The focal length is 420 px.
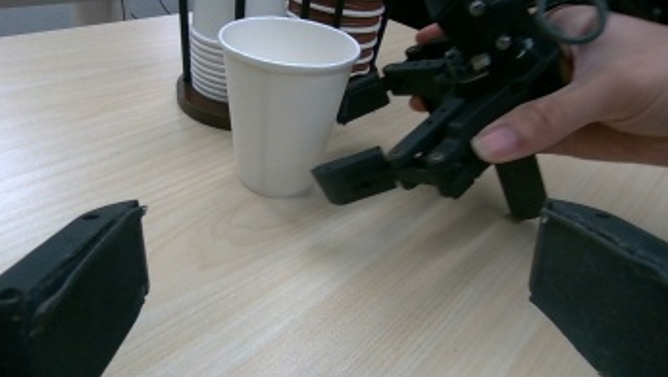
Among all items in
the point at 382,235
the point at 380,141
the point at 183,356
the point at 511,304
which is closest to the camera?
the point at 183,356

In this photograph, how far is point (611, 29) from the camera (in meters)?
0.195

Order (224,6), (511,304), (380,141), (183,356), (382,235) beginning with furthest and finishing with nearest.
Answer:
(380,141)
(224,6)
(382,235)
(511,304)
(183,356)

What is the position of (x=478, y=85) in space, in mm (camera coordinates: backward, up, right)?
(-209, 51, 71)

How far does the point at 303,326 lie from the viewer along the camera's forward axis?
0.628 feet

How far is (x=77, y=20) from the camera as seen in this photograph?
153.2 cm

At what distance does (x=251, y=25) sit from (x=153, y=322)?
0.559ft

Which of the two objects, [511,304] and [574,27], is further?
[511,304]

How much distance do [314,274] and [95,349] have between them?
0.493 feet

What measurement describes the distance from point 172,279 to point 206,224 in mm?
41

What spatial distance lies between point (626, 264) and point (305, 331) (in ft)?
0.468

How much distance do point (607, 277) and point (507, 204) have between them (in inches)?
9.06

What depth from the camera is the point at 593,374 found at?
200mm

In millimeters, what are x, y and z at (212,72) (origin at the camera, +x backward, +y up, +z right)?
(-302, 86, -90)

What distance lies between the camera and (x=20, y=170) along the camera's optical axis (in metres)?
0.237

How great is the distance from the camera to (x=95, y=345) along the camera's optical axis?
71mm

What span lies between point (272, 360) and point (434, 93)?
0.179 meters

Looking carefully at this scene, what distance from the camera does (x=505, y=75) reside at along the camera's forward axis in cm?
20.3

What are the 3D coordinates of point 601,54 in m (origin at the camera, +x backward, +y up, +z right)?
(-0.190, 0.059, 0.117)

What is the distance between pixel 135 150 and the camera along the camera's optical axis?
27.1cm

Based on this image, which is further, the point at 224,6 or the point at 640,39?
the point at 224,6

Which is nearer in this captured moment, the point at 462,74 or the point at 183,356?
the point at 183,356

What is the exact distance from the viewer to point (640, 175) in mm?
358
